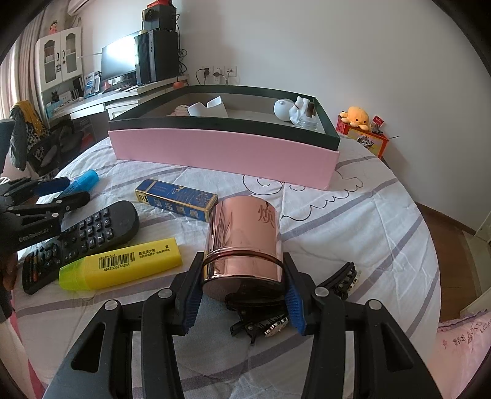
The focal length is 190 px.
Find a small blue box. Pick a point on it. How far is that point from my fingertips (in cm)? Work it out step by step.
Where the fingertips would meet: at (243, 262), depth: about 12.9 cm
Small blue box: at (191, 203), depth: about 14.7 cm
Forward = object depth - fingertip depth = 14.7 - 12.9 = 1.8 cm
Right of the fingertips: about -4.0 cm
Down from the fingertips: about -4.2 cm
Total distance = sqrt(forward^2 + right^2 + down^2) = sqrt(1.8^2 + (-4.0)^2 + (-4.2)^2) = 6.1 cm
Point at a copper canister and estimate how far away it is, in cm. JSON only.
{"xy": [242, 262], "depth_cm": 8.5}
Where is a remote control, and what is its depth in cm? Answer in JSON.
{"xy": [108, 229], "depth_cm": 11.9}
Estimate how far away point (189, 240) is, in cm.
13.6
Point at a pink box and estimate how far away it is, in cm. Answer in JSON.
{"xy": [280, 160], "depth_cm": 17.4}
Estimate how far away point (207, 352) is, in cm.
8.0
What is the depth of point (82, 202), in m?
0.151
